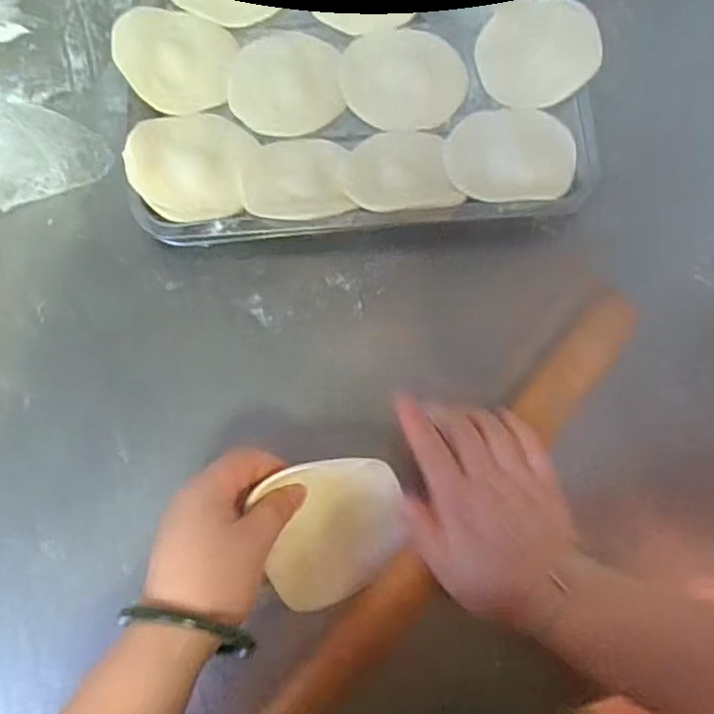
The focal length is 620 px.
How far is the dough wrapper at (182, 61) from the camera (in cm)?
48.5
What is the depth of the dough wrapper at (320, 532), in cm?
37.4
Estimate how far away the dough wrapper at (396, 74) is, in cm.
49.5
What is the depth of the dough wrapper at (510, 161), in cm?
46.6
